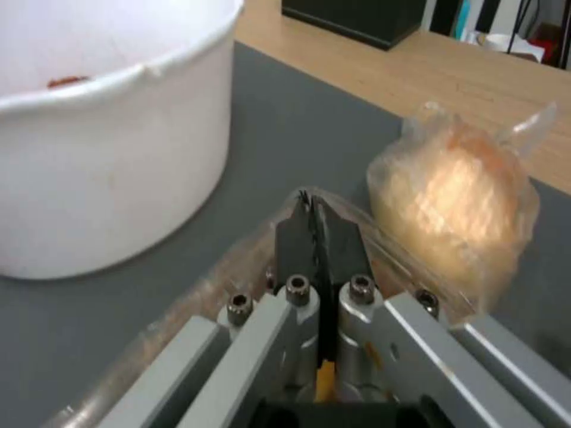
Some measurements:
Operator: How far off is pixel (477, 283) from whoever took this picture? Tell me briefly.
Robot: Maybe 14.7 cm.
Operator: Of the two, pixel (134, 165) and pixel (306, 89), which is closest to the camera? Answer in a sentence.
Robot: Pretty sure it's pixel (134, 165).
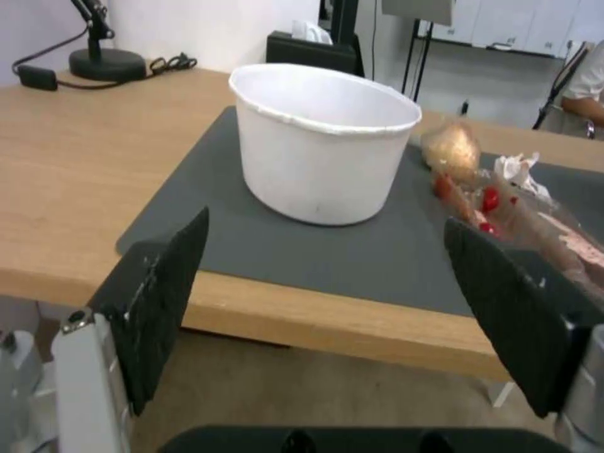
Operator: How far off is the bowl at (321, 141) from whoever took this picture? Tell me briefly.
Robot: Maybe 28.3 cm.
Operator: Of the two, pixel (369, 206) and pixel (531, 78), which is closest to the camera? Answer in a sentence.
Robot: Pretty sure it's pixel (369, 206).
